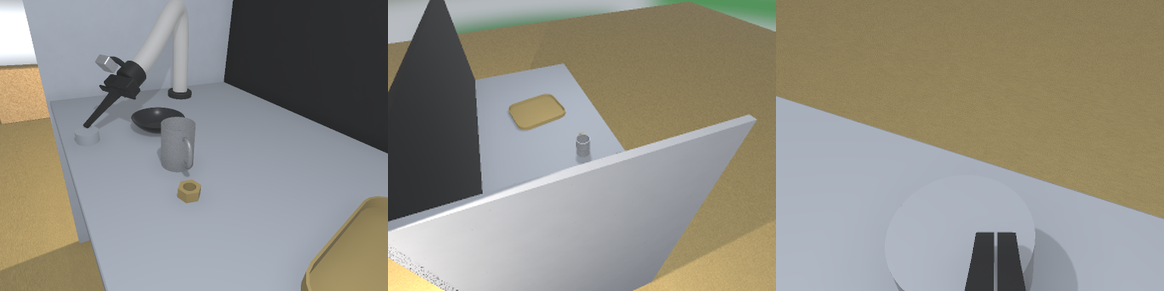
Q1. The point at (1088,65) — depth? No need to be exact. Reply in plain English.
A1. Close to 1.4 metres.

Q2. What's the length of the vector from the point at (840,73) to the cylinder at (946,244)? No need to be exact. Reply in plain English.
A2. I'd say 1.4 metres.

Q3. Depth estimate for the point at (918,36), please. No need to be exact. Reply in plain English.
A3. The depth is 1.6 metres.

